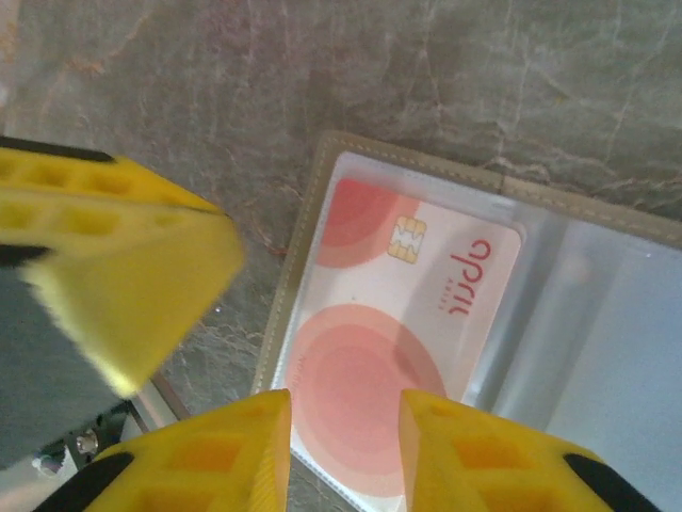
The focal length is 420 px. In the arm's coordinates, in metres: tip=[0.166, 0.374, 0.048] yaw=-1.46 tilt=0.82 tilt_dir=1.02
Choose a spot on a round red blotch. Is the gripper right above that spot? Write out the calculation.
Round red blotch: pixel (354, 360)
Where the gripper would land: (410, 382)
Error right in the picture ≈ -0.020 m
Error up in the picture ≈ 0.003 m
Picture right, in the arm's axes = (cos(yaw), sin(yaw)) = (cos(-1.46), sin(-1.46)) = (0.111, -0.994)
Picture up, in the arm's axes = (-sin(yaw), cos(yaw)) = (0.994, 0.111)
Move = error right * picture right + error up * picture up = -0.020 * (0.111, -0.994) + 0.003 * (0.994, 0.111) = (0.001, 0.020) m
Goal = tip + move = (0.166, 0.374) + (0.001, 0.020) = (0.167, 0.394) m
Distance to move = sqrt(0.001^2 + 0.020^2) = 0.02002 m
Lined up (within 0.02 m)? 0.02002 >= 0.02, so no
